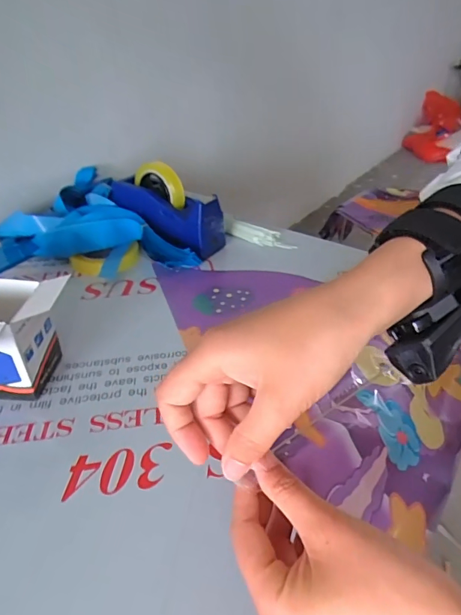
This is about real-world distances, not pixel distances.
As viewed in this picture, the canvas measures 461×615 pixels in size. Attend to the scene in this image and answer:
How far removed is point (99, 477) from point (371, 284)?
30.1 centimetres

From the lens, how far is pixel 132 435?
416mm

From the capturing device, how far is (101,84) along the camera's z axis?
66.89 inches

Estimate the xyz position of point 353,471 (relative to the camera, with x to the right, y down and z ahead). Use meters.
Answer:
(0.089, 0.118, 0.303)

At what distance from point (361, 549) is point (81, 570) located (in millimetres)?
225

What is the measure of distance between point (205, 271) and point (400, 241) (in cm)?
47.3

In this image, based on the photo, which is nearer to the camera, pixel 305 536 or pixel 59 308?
pixel 305 536

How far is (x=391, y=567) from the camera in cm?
19.4

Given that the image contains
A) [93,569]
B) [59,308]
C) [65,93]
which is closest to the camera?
[93,569]

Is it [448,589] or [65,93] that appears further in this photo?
[65,93]

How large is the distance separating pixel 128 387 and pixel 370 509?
0.921ft

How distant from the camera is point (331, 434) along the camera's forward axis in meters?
0.303

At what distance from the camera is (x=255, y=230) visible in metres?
0.761

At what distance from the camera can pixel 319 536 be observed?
21.0 centimetres

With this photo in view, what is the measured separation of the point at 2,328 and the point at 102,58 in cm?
145.7

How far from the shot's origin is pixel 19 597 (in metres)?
0.302

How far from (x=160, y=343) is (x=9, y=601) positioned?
304 millimetres

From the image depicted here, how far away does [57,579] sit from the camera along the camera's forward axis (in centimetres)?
31.1

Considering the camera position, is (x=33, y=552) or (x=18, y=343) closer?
(x=33, y=552)

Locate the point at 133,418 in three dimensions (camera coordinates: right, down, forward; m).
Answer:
(-0.100, 0.114, 0.434)

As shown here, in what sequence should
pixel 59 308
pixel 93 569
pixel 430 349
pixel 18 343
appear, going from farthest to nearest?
1. pixel 59 308
2. pixel 18 343
3. pixel 93 569
4. pixel 430 349

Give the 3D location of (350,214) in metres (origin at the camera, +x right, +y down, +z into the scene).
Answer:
(0.274, -0.211, 0.955)

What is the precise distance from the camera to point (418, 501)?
1.114ft
